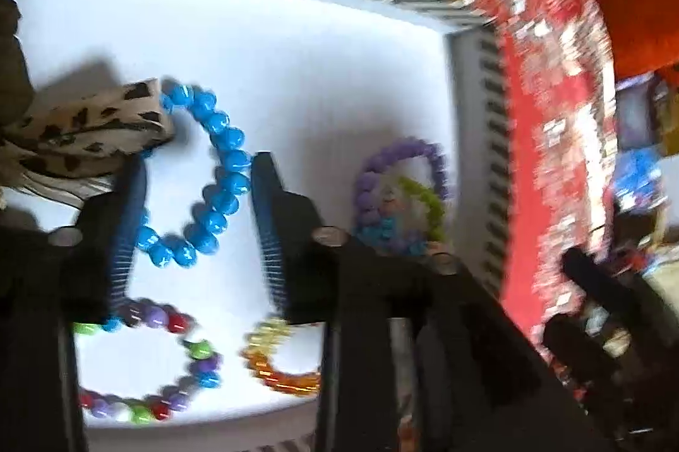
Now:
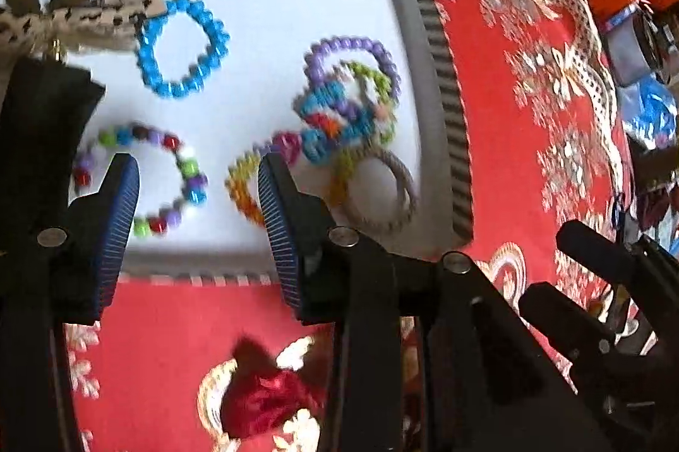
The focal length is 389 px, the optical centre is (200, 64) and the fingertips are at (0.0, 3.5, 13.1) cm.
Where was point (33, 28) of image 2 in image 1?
out of view
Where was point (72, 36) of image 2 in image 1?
[11, 170]
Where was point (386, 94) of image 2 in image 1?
[439, 221]
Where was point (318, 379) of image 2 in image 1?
out of view
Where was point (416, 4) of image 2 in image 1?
[482, 90]
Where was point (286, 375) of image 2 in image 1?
out of view
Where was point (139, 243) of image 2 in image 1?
[138, 426]
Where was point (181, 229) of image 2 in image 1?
[189, 412]
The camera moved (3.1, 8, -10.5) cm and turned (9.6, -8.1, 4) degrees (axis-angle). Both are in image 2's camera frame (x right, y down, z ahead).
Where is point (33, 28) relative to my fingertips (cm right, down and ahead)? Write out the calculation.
Match in image 1: out of view, so can't triangulate
Depth ≈ 21.9 cm
Right of the camera ≈ -10.1 cm
Down from the camera ≈ -2.2 cm
From the fingertips = (right, down, depth) - fingertips = (-10.1, -2.2, 21.9) - (0.0, 3.5, 13.1) = (-10.1, -5.7, 8.8) cm
Is that point where the fingertips would close? no
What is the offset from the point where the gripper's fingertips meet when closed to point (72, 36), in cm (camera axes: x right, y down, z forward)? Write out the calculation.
Match in image 1: (11, 170)
Lens distortion: significant, but it mostly cancels in the depth
With the camera's turn undone = (11, 170) rotated by (-9.6, 8.1, -4) degrees = (76, 247)
Parallax in y = 247 - 36 = 211 px
Pixels from centre = 247 - 64 = 183 px
Depth = (focal length · move down - pixels from centre · move ahead) / parallax = (389 · 8 - 183 · (-10.5)) / 211 = (3112 - (-1921.5)) / 211 = 5033.5 / 211 = 23.9 cm
Right of the camera ≈ -8.1 cm
Down from the camera ≈ -1.7 cm
From the fingertips = (right, down, depth) - fingertips = (-8.1, -1.7, 23.9) - (0.0, 3.5, 13.1) = (-8.1, -5.2, 10.8) cm
Is that point where the fingertips would close? no
